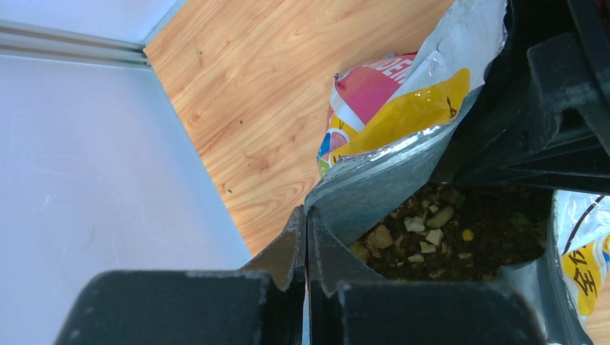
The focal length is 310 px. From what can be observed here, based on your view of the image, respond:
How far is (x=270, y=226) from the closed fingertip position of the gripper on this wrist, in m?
0.367

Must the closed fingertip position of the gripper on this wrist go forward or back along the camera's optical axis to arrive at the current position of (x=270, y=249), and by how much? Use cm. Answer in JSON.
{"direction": "back", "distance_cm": 5.6}

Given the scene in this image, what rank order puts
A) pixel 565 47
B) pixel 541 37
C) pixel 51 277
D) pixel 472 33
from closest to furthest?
1. pixel 565 47
2. pixel 541 37
3. pixel 472 33
4. pixel 51 277

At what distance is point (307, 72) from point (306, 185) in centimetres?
15.8

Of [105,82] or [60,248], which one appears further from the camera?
[105,82]

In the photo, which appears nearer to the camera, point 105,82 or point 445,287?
point 445,287

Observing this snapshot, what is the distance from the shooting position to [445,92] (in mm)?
162

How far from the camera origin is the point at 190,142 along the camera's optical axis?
1.798ft

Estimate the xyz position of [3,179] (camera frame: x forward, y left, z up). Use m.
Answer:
(0.338, 0.338, -0.004)

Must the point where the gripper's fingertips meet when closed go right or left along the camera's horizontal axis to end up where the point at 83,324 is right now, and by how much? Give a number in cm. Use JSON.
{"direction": "left", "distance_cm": 2.2}

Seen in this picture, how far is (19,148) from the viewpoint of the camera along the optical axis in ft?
1.193

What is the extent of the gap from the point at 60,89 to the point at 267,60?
29.5 centimetres

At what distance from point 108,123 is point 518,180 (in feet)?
1.722

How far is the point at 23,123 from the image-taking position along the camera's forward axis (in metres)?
0.378

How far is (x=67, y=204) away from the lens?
379 mm

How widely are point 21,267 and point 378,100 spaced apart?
0.392 meters

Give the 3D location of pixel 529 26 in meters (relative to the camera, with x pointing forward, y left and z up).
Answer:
(0.116, -0.083, 0.057)

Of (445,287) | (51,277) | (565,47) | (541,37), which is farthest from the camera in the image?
(51,277)

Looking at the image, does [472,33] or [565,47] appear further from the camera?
[472,33]

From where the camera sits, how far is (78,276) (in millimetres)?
356

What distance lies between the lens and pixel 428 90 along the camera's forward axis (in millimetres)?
169

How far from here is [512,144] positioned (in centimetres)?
13.4

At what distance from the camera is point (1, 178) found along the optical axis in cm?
33.8

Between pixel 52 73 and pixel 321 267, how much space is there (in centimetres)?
53.9

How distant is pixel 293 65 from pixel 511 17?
1.101ft

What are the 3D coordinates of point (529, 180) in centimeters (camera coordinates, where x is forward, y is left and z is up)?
(16.3, -11.6, -0.2)

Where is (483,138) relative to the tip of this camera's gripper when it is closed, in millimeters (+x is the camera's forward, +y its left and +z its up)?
(24, -98, 38)
